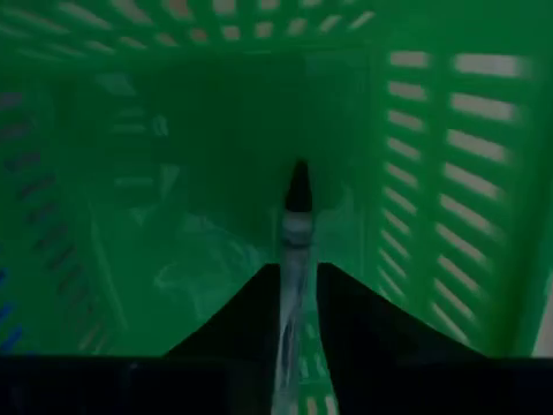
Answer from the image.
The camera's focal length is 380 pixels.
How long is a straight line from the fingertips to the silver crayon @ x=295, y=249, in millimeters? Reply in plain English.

Distance from the claw tips to the silver crayon @ x=295, y=249 is estimated at 7 millimeters.

